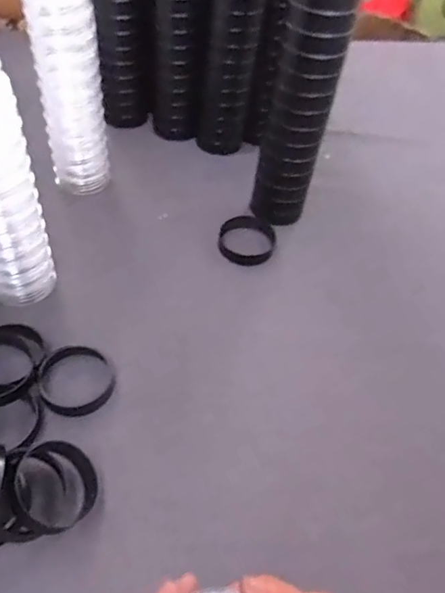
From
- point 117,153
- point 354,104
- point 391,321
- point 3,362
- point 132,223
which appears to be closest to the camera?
point 3,362

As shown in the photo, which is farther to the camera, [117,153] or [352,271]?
[117,153]

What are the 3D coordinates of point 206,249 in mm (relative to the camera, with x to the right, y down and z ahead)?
(-19, -56, 630)

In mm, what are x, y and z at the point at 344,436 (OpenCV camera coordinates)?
(112, 129, 491)

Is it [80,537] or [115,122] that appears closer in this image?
[80,537]

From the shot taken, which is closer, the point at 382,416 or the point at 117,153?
the point at 382,416

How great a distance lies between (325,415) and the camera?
50.1cm

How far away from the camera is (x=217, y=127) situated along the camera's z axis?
0.73 meters

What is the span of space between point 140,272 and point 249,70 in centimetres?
30.5

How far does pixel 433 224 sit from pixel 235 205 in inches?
9.86

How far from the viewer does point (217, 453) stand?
46.0 cm

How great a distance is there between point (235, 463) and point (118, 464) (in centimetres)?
10.2

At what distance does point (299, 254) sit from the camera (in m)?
0.64

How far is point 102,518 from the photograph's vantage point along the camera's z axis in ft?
1.39

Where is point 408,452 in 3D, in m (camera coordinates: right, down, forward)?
(0.169, 0.142, 0.488)

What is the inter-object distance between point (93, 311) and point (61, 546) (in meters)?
0.23

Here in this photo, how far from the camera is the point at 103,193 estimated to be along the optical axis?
2.284 ft

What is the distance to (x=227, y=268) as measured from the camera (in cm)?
61.2

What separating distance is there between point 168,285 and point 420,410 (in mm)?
285

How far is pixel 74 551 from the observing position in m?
0.41

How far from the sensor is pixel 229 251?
2.041 feet

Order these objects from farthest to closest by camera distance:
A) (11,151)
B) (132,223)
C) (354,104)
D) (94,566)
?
(354,104) → (132,223) → (11,151) → (94,566)

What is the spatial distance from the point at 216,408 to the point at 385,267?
269mm
